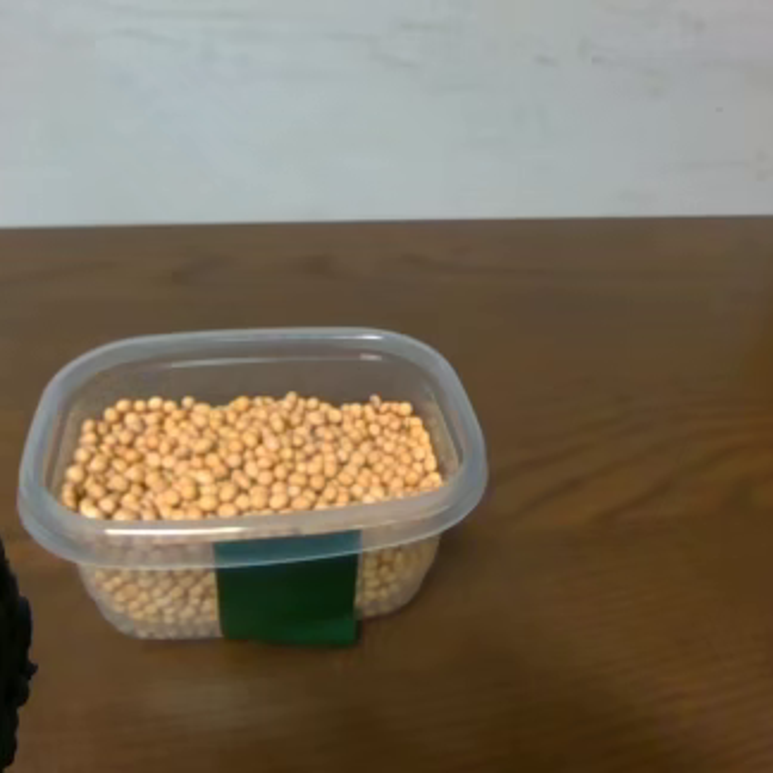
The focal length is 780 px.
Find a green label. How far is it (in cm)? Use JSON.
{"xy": [287, 597], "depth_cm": 25.9}
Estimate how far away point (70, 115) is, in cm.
54.0
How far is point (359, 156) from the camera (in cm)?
59.4
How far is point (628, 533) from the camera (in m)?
0.34
